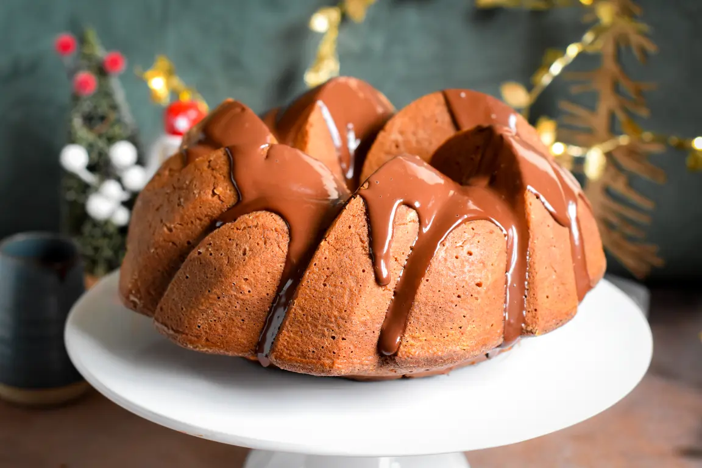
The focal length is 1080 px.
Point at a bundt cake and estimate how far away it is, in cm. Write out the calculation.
Position in the image: (365, 242)
Opposite edges: (130, 242), (596, 228)
Size in the image = sqrt((596 - 130)^2 + (242 - 228)^2) = 466 px
Physical size: about 23.6 cm
Distance from the camera = focal length * physical size / size in the image = 1080 * 23.6 / 466 = 54.7 cm
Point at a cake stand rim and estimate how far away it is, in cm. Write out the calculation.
Position in the image: (309, 448)
Opposite edges: (77, 367), (633, 389)
Size in the image = sqrt((633 - 77)^2 + (389 - 367)^2) = 556 px
Physical size: about 26.8 cm
Distance from the camera = focal length * physical size / size in the image = 1080 * 26.8 / 556 = 52.1 cm
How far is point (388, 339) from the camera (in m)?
0.525
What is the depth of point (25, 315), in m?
0.665
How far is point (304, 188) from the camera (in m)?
0.542
